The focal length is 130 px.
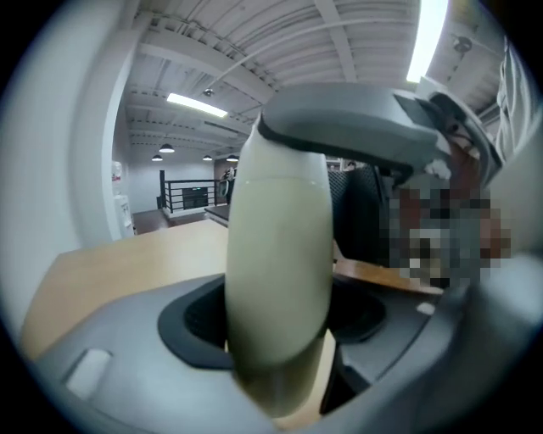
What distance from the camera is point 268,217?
6.1 cm

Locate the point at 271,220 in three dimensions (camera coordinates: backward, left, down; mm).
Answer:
(-60, 1, 3)

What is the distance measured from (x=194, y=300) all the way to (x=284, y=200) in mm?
77

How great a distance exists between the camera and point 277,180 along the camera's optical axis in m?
0.062

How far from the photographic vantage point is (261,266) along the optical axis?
6.0 cm

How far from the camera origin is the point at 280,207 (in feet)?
0.198

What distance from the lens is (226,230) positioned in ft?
2.363

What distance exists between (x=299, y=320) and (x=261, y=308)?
0.023m

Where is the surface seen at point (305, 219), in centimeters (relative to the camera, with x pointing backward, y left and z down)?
(-6.1, -1.6, 0.3)

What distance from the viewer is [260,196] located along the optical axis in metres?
0.062

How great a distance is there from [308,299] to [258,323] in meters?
0.031

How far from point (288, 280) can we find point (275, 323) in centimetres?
2.9

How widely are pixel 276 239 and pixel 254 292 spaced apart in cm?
3.1

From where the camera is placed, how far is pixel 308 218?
0.203 ft

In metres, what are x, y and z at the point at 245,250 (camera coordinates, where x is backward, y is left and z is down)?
(-0.062, 0.014, 0.019)

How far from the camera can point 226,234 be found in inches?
26.51

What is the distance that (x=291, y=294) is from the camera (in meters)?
0.059
